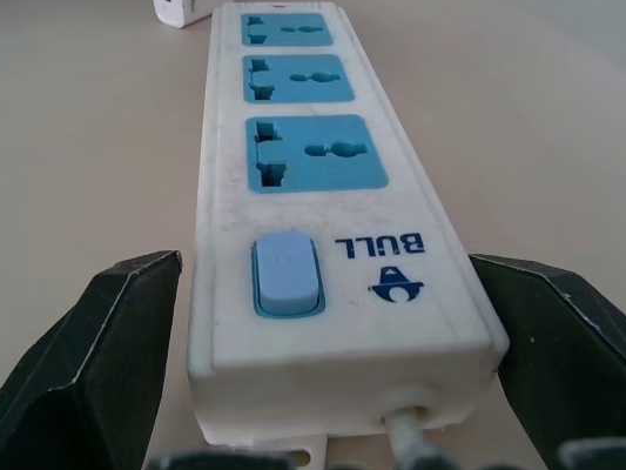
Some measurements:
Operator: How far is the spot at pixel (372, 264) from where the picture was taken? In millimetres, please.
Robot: 89 millimetres
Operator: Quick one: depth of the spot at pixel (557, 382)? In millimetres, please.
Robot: 74 millimetres
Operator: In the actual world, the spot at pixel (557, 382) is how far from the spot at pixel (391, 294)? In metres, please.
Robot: 0.029 metres
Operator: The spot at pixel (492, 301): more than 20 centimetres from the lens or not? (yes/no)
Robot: No
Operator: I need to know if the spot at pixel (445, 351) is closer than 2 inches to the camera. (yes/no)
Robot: No
